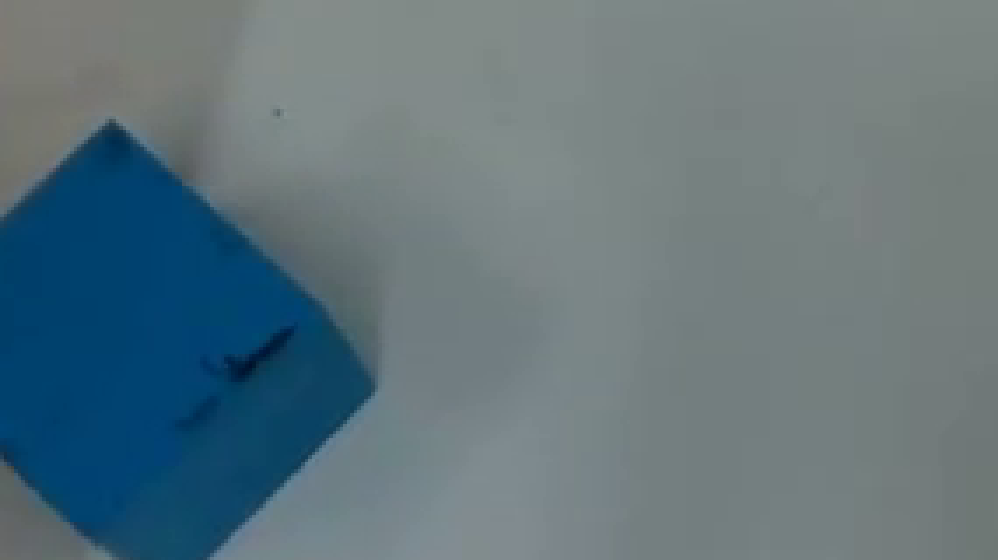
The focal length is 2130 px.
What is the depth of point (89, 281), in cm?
33.1
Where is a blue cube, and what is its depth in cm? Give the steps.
Location: (134, 344)
Edge pixels: (0, 222), (272, 495)
Apparent size = √((272 - 0)² + (495 - 222)²) = 385 px
True size ≈ 6.4 cm
Distance from the camera = focal length · true size / apparent size = 2130 · 6.4 / 385 = 35.4 cm
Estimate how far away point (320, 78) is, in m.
0.395
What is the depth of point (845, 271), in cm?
38.1
